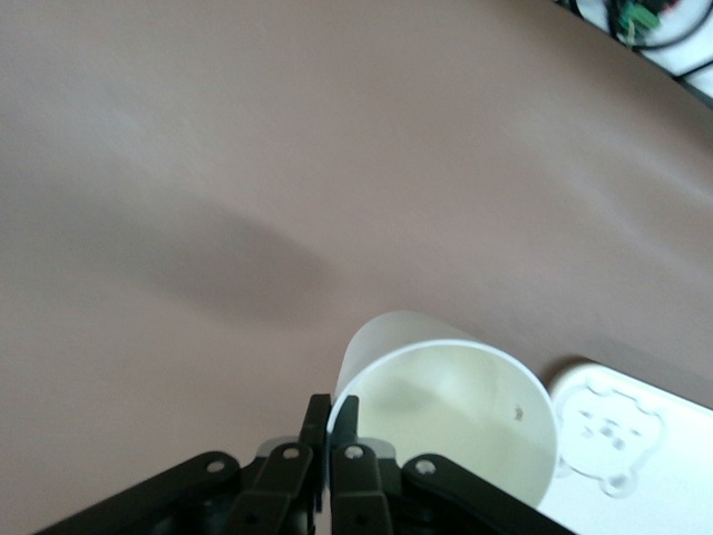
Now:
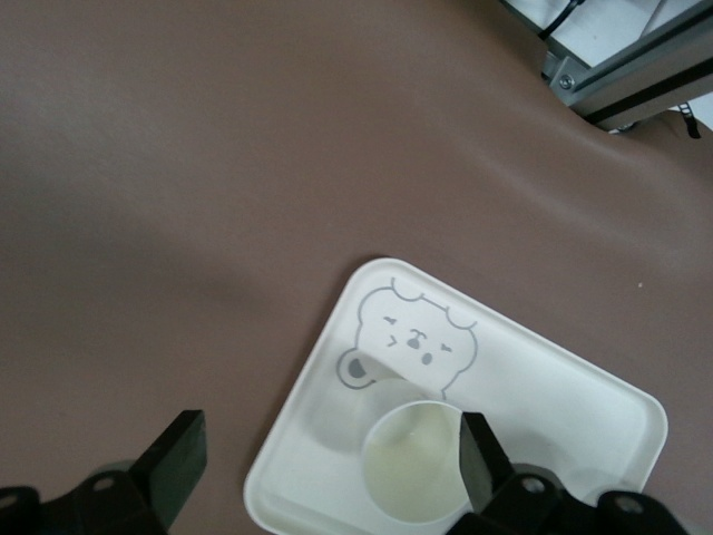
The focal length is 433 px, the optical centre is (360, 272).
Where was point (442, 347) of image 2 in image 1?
[633, 432]
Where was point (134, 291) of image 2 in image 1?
hidden
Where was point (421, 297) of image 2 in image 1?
[613, 390]
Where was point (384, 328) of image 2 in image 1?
[581, 422]
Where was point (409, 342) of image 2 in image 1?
[603, 431]
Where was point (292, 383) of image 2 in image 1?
hidden
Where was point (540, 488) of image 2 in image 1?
on the gripper
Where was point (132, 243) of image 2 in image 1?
hidden
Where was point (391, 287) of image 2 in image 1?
[586, 384]
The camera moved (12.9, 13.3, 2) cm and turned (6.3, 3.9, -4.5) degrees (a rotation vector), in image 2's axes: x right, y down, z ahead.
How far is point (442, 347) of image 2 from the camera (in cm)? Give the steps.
Same point in image 1: (633, 432)
Lens distortion: small
With the camera's turn undone = (633, 432) rotated by (-6.3, -3.9, 4.5) degrees = (591, 501)
Parallax in y = 501 - 347 = 154 px
Pixels from centre = 501 - 272 = 229 px
Depth = (focal length * move down - pixels from centre * move ahead) / parallax = (433 * 13.3 - 229 * 2) / 154 = (5758.9 - 458) / 154 = 5300.9 / 154 = 34.4 cm
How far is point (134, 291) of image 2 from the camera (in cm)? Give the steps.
Same point in image 1: hidden, so can't triangulate
Depth by eye ≈ 30.3 cm
